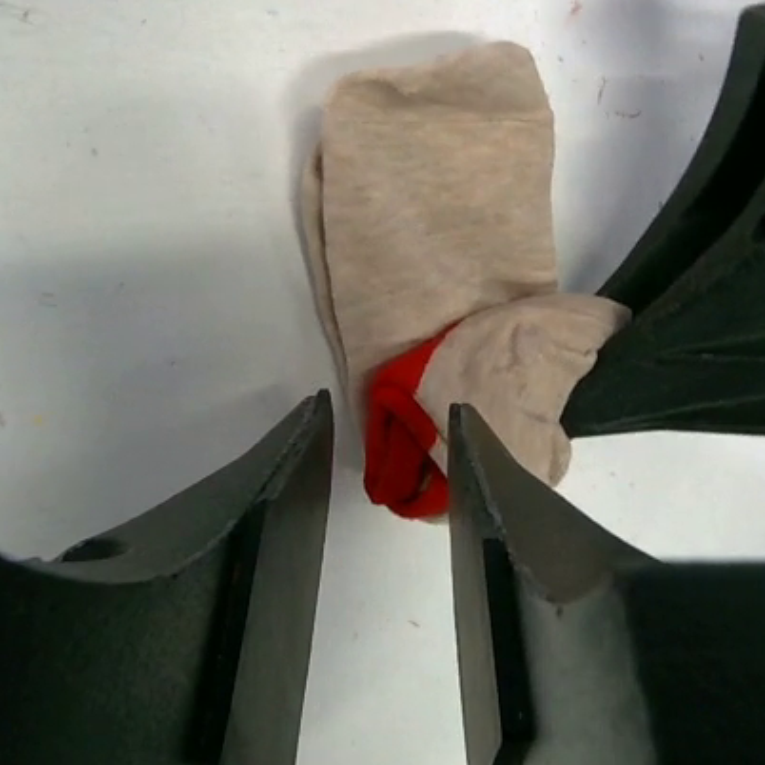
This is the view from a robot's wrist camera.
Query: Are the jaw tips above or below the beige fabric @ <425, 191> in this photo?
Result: The jaw tips appear below the beige fabric @ <425, 191> in the photo.
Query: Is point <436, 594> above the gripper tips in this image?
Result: No.
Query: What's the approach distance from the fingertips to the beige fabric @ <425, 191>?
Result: Around 6.9 cm forward.
